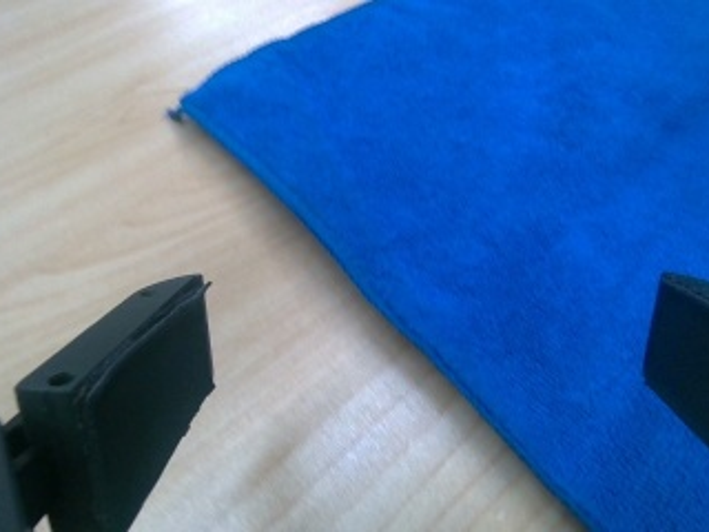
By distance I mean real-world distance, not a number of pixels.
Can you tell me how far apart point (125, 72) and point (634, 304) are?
0.759 feet

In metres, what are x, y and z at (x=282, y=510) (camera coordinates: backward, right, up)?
(-0.124, -0.018, -0.063)

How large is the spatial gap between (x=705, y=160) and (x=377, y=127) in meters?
0.128

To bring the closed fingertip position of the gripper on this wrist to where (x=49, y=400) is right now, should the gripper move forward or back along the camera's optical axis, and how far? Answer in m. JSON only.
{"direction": "back", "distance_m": 0.055}

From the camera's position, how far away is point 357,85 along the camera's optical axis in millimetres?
210

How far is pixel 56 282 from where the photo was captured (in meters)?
0.163

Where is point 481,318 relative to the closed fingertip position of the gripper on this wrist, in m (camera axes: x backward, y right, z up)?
(-0.035, 0.025, -0.009)

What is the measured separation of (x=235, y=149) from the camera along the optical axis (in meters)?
0.185

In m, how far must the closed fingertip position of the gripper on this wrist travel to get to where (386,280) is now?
0.044

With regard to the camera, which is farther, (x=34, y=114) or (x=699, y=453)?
(x=34, y=114)

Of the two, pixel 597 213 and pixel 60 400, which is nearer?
pixel 60 400

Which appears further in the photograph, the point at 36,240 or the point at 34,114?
the point at 34,114

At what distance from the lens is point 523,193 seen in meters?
0.175

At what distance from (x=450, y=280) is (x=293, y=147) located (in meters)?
0.082

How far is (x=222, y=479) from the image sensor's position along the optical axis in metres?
0.128

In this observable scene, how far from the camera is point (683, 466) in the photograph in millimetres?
116

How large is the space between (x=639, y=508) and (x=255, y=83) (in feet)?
0.654

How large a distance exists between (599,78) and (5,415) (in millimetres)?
250

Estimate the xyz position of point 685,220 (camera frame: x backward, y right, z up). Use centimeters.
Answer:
(-16.5, 11.8, 1.6)

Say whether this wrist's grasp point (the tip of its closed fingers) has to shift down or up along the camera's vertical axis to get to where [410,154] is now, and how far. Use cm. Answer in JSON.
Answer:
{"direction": "up", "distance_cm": 5.1}

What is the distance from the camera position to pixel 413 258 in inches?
6.35

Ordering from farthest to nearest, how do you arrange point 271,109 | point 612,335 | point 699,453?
point 271,109
point 612,335
point 699,453

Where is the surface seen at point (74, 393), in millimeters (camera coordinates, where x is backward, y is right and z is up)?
(-58, -33, -15)

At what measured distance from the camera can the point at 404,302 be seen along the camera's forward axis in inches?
5.98

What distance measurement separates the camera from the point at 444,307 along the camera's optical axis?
15.1 cm

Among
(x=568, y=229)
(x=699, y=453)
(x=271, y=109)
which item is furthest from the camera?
(x=271, y=109)

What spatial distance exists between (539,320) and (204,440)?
105 millimetres
